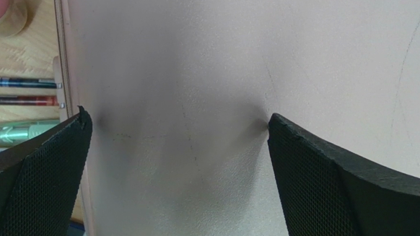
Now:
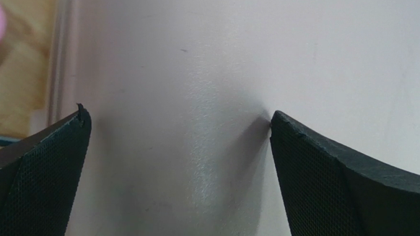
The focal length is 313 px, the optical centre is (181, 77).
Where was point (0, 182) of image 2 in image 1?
on the gripper
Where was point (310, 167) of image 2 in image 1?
on the gripper
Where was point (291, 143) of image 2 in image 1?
on the gripper
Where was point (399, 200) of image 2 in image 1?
on the gripper
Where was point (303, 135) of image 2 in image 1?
on the gripper
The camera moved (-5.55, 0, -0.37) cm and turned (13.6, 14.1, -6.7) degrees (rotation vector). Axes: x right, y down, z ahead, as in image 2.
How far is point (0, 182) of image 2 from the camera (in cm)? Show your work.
In image 1: it moves with the camera, so can't triangulate
Estimated depth ≈ 7.5 cm
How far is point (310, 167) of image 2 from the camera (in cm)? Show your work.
In image 1: it moves with the camera, so can't triangulate
Estimated depth ≈ 10.1 cm
